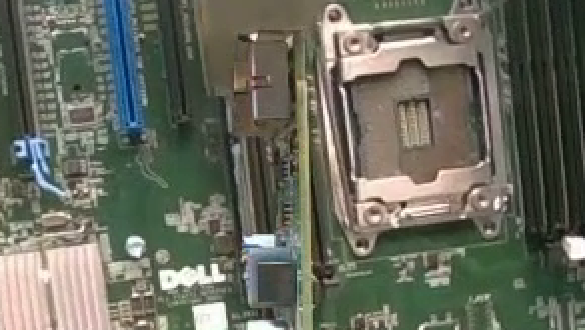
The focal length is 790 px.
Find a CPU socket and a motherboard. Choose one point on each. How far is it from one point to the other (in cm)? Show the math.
CPU socket: pixel (410, 105), depth ~ 32.5 cm
Motherboard: pixel (86, 225), depth ~ 31.4 cm
Difference in the image plane ~ 14.1 cm
Depth difference = 32.5 - 31.4 = 1.1 cm
Straight-line distance = sqrt(difference in the image plane**2 + depth difference**2) = sqrt(14.1**2 + 1.1**2) = 14.1 cm
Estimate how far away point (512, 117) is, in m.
0.33
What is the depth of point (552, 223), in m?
0.33
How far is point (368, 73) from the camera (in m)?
0.32
